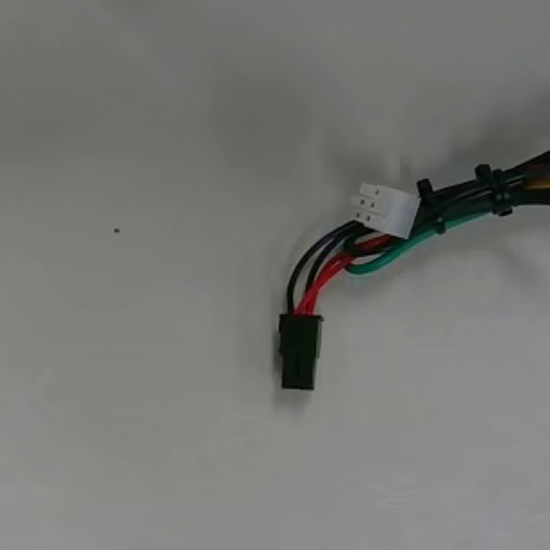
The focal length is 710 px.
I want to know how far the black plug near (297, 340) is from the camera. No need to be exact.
Roughly 24 cm.
